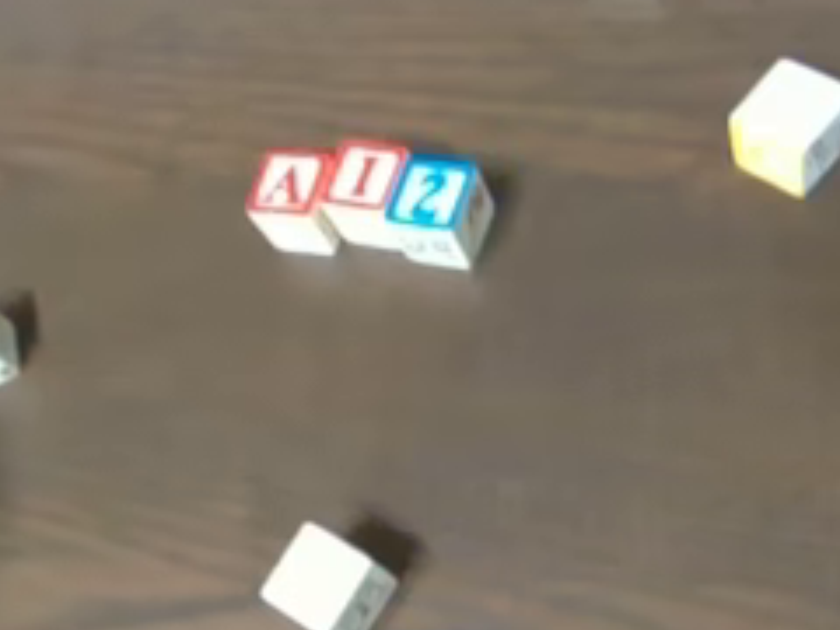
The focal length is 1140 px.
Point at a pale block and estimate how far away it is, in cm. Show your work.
Pixel: (439, 208)
Edges: (441, 159), (441, 264)
Apparent span = 264 - 159 = 105 px
Real span ≈ 4.0 cm
Depth = focal length · real span / apparent span = 1140 · 4.0 / 105 = 43.4 cm
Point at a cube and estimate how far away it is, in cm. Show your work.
Pixel: (796, 113)
Edges: (764, 180), (817, 73)
Apparent span = √((817 - 764)² + (180 - 73)²) = 119 px
Real span ≈ 3.9 cm
Depth = focal length · real span / apparent span = 1140 · 3.9 / 119 = 37.4 cm
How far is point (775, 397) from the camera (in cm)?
38.3
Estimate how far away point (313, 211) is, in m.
0.449
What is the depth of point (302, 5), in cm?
53.8
